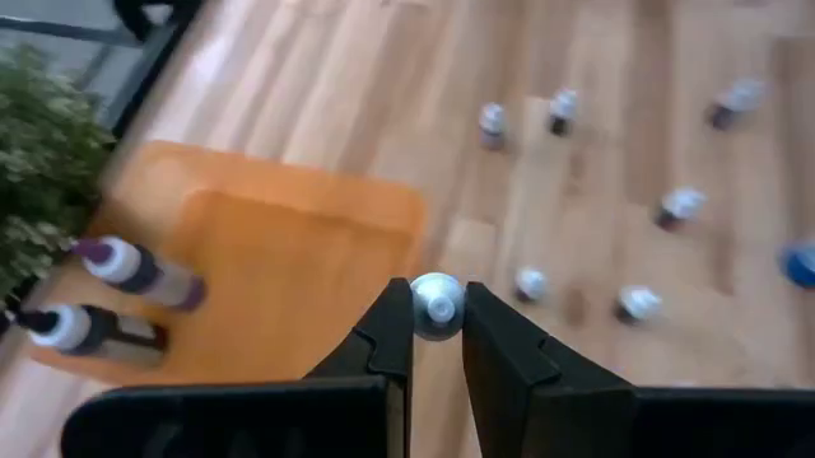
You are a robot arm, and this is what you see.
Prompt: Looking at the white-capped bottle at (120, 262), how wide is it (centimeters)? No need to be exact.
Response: Around 3 centimeters across.

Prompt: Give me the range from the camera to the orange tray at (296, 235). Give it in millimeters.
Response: Close to 371 millimeters.

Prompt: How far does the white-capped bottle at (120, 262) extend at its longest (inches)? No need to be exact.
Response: That's around 4 inches.

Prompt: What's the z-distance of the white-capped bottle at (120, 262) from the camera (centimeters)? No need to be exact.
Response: I'd estimate 27 centimeters.

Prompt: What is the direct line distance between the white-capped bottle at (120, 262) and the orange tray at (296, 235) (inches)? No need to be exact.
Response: Roughly 5 inches.

